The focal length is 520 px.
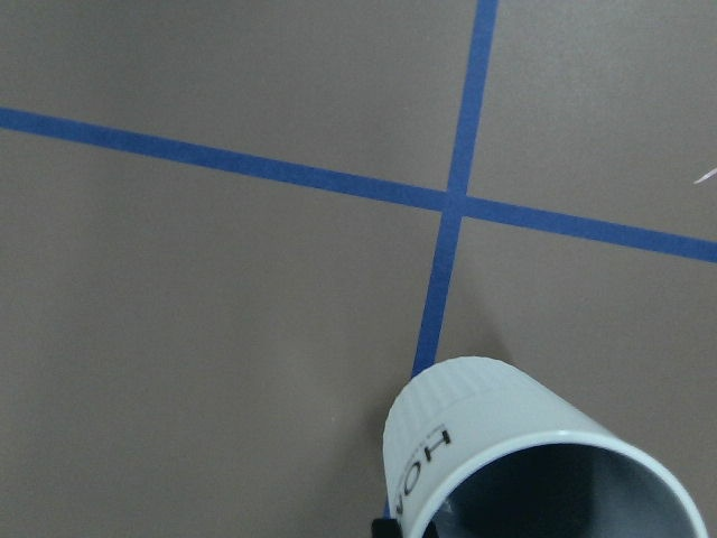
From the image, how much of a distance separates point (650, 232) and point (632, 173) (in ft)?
0.098

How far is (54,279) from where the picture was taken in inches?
9.76

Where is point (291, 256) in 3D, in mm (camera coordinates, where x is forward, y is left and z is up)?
(249, 33, 5)

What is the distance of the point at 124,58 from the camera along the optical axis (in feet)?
0.809

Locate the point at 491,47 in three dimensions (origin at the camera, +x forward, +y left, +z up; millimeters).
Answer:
(248, -63, 105)

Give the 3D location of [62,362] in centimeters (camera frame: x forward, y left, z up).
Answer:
(24.9, 14.3, -4.6)

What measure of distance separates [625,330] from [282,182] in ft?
0.590

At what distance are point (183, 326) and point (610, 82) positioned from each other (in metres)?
0.236

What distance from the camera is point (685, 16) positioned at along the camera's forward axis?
248 millimetres

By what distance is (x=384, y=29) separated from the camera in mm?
247

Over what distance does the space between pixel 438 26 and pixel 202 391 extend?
0.208 m

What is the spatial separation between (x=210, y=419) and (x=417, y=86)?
0.617ft

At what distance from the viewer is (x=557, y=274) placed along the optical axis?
24.9cm

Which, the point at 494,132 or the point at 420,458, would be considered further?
the point at 494,132

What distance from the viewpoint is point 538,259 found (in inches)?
9.81

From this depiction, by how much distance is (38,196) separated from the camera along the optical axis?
247 mm

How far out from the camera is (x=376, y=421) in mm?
250

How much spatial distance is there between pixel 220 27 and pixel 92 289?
0.457 ft

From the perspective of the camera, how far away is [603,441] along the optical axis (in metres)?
0.142

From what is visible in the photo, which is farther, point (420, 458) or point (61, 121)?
point (61, 121)

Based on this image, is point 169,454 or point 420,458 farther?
point 169,454
